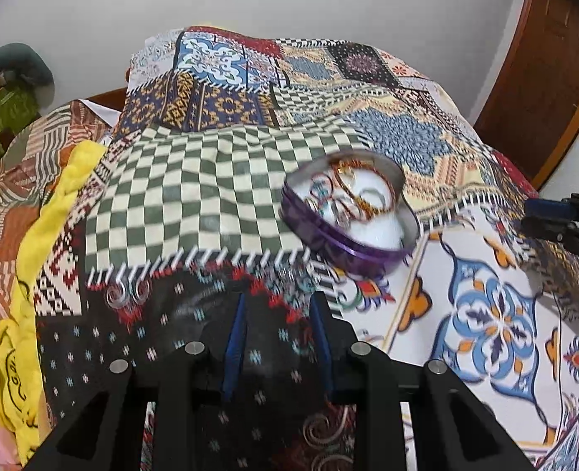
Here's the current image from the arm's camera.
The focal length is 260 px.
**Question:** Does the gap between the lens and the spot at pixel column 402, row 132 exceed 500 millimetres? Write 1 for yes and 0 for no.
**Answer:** 0

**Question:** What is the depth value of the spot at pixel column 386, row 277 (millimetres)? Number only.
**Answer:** 173

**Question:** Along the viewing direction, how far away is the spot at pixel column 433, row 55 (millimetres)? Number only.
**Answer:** 1166

